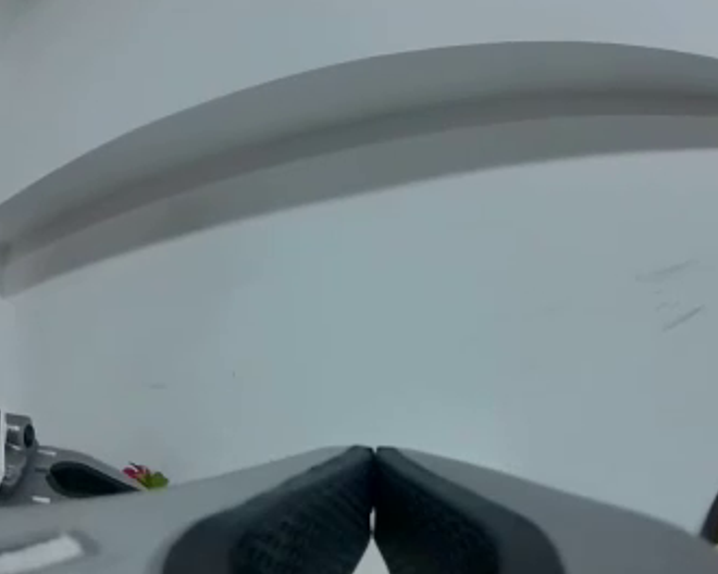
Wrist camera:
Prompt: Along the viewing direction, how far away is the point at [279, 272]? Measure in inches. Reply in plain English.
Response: Depth: 24 inches.

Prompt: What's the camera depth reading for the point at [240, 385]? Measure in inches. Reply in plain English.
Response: Looks like 23 inches.

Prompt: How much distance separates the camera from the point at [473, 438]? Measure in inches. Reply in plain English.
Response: 21 inches.

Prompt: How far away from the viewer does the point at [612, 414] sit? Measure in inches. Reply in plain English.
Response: It's 20 inches away.

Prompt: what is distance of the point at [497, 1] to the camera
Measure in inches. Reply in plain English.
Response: Somewhere near 18 inches.

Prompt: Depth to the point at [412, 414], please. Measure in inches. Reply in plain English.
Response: Roughly 22 inches from the viewpoint.

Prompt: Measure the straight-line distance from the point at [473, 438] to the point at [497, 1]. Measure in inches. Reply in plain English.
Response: They're about 32 inches apart.

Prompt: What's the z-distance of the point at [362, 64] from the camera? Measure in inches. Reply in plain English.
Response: The point at [362, 64] sits about 19 inches away.

